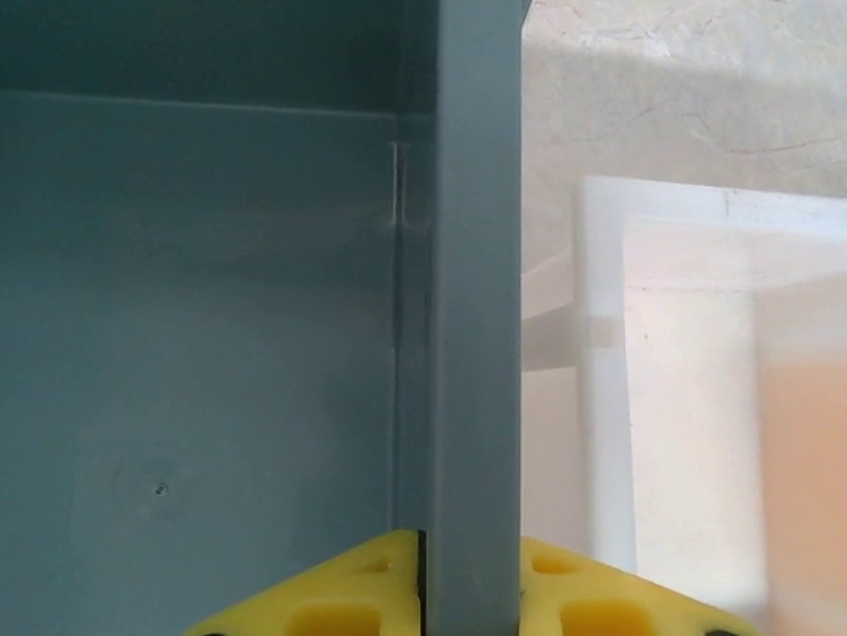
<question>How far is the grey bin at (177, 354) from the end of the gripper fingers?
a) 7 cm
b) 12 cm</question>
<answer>b</answer>
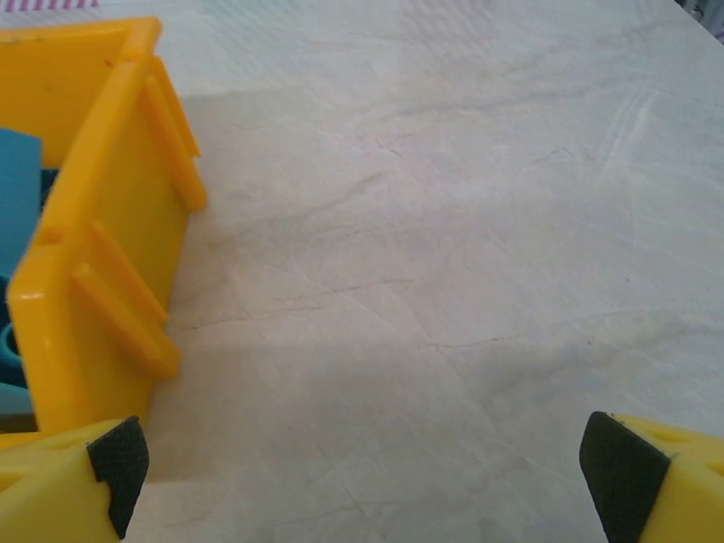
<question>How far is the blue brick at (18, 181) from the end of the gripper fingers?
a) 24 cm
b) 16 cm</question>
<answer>b</answer>
